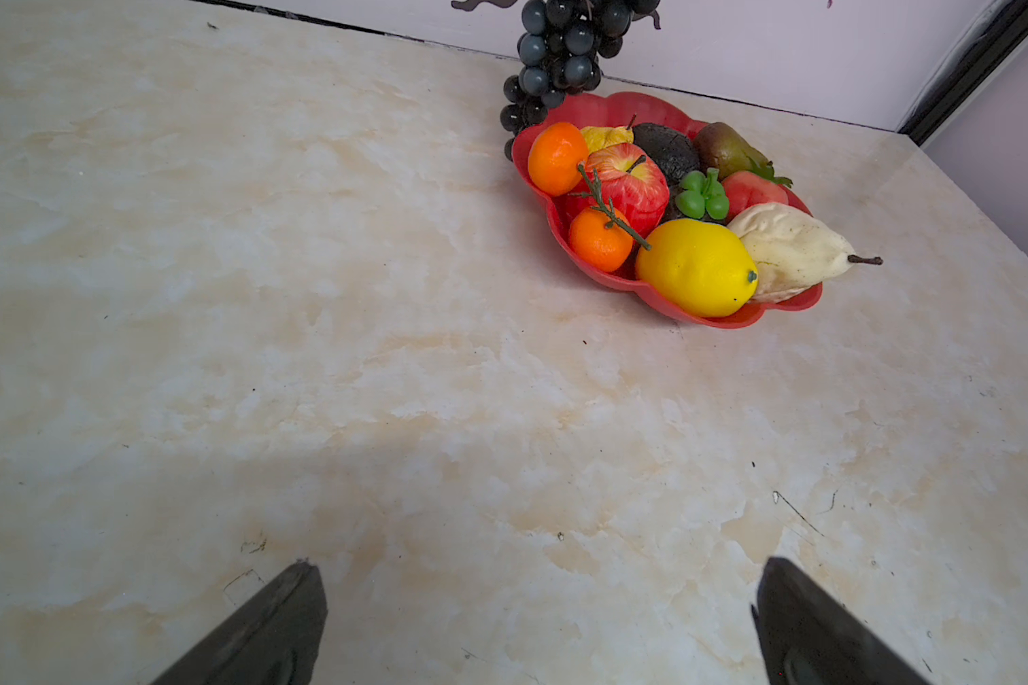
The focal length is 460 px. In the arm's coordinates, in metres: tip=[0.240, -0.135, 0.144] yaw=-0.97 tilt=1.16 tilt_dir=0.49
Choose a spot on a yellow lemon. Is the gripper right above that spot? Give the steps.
Yellow lemon: pixel (697, 265)
Going straight down, the gripper lands at: (459, 659)
Offset right in the picture ≈ 0.120 m
Offset up in the picture ≈ 0.186 m
Picture right, in the arm's axes = (cos(yaw), sin(yaw)) = (cos(-0.97), sin(-0.97)) = (0.565, -0.825)
Picture up, in the arm's axes = (-sin(yaw), cos(yaw)) = (0.825, 0.565)
Move = offset right × picture right + offset up × picture up = 0.120 × (0.565, -0.825) + 0.186 × (0.825, 0.565) = (0.221, 0.006) m
New position = tip + move = (0.240, -0.135) + (0.221, 0.006) = (0.461, -0.129) m
Length of the move = √(0.221² + 0.006²) = 0.221 m
Lined up (within 0.02 m)? 0.221 ≥ 0.02, so no
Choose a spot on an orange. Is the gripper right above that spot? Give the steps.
Orange: pixel (557, 154)
Going straight down, the gripper lands at: (459, 659)
Offset right in the picture ≈ 0.029 m
Offset up in the picture ≈ 0.246 m
Picture right, in the arm's axes = (cos(yaw), sin(yaw)) = (cos(-0.97), sin(-0.97)) = (0.565, -0.825)
Picture up, in the arm's axes = (-sin(yaw), cos(yaw)) = (0.825, 0.565)
Move = offset right × picture right + offset up × picture up = 0.029 × (0.565, -0.825) + 0.246 × (0.825, 0.565) = (0.219, 0.115) m
New position = tip + move = (0.240, -0.135) + (0.219, 0.115) = (0.459, -0.020) m
Length of the move = √(0.219² + 0.115²) = 0.247 m
Lined up (within 0.02 m)? 0.247 ≥ 0.02, so no
